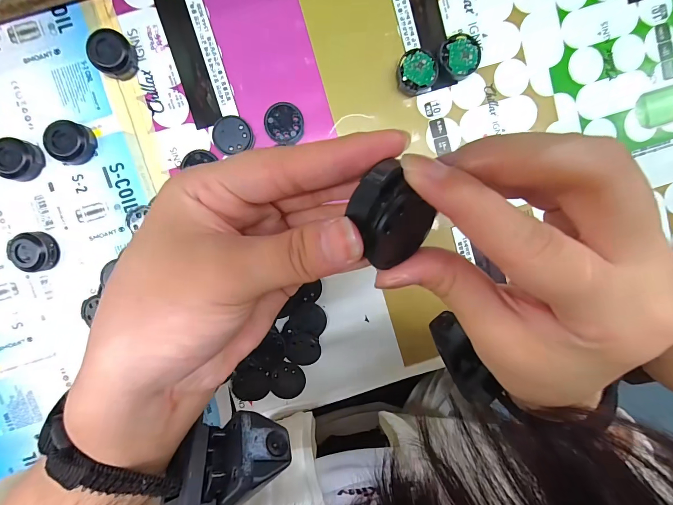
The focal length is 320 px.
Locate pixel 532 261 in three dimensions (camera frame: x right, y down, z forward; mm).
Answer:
(50, 2, 82)

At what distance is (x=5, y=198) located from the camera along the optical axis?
24.3 cm

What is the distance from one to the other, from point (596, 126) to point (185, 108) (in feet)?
1.063

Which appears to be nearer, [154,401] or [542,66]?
[154,401]

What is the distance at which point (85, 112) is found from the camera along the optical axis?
236 millimetres

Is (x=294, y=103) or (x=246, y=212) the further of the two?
(x=294, y=103)

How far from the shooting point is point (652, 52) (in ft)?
0.833

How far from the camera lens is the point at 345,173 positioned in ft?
0.311

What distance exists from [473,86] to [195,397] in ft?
0.905

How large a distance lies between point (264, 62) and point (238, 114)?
43 millimetres

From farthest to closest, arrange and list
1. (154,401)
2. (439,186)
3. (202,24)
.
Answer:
1. (202,24)
2. (154,401)
3. (439,186)

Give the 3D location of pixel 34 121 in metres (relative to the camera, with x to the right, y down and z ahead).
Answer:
(-0.225, -0.097, 0.239)

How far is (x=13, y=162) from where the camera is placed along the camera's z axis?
0.228m

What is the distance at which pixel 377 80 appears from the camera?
0.807 ft

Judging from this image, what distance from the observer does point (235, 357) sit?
122 mm

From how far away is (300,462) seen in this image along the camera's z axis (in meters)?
0.219

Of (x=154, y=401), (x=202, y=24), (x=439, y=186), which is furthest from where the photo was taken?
(x=202, y=24)

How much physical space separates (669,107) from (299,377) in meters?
0.373

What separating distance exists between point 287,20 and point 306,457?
0.317 meters

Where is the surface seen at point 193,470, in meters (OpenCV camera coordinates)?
(-0.061, 0.094, 0.138)

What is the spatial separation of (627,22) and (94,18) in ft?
1.323

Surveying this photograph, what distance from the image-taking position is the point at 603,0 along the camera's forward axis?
0.248 meters

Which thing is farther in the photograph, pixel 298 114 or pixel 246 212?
pixel 298 114
